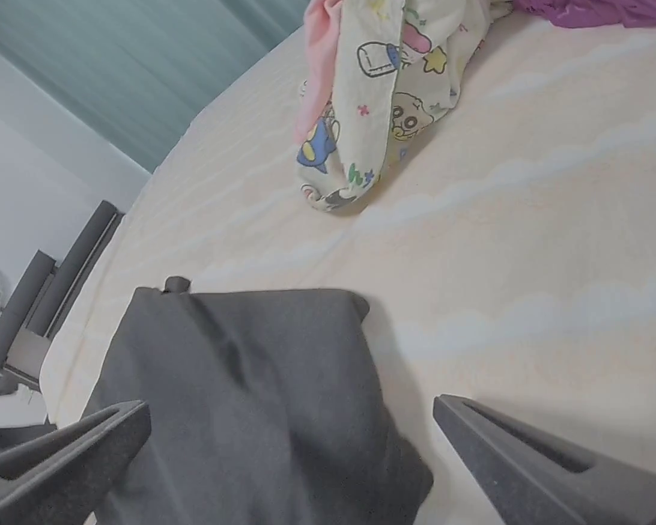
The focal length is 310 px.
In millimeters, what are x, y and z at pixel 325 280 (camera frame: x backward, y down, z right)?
(-194, 11, -1)

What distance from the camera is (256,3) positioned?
3.970ft

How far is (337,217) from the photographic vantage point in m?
0.222

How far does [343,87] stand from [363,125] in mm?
27

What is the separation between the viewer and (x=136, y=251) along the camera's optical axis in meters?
0.622

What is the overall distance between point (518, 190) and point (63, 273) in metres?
2.694

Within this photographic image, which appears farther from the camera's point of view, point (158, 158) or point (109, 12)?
point (158, 158)

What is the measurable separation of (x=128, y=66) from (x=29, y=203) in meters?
1.337

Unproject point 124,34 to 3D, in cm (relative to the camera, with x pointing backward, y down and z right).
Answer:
(-135.9, -139.8, -120.0)

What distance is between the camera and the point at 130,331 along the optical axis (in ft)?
1.049

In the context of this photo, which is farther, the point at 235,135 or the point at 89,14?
the point at 89,14

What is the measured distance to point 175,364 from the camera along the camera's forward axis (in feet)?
0.698

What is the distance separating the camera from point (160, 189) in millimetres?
852

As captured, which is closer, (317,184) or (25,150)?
(317,184)

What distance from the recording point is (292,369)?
15.4 cm

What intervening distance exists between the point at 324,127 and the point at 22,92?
3.060 meters

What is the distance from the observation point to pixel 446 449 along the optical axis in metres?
0.104

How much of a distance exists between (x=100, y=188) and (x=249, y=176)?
8.379ft

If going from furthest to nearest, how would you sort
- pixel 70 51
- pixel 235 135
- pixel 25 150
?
pixel 25 150, pixel 70 51, pixel 235 135

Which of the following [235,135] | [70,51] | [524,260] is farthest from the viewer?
[70,51]

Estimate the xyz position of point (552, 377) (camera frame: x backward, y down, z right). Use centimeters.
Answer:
(-9.5, 4.0, 8.0)

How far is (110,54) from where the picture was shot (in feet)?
4.839

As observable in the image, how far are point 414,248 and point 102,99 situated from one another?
2663mm
